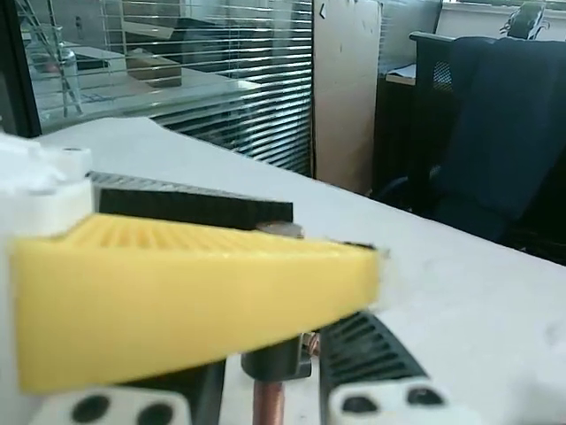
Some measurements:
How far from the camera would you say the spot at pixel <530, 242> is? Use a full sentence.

In camera coordinates, the spot at pixel <530, 242> has a depth of 0.58 m.

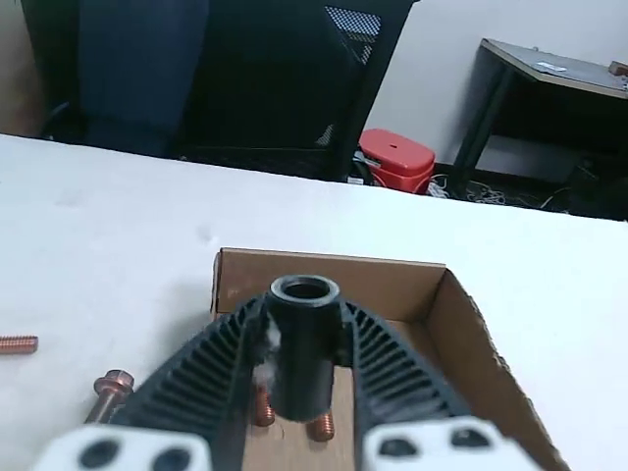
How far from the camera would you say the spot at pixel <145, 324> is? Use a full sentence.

In camera coordinates, the spot at pixel <145, 324> has a depth of 0.27 m.

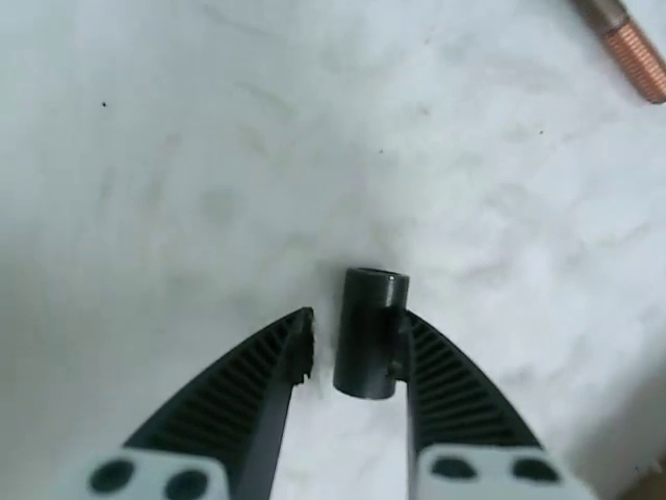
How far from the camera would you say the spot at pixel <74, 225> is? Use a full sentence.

In camera coordinates, the spot at pixel <74, 225> has a depth of 0.13 m.

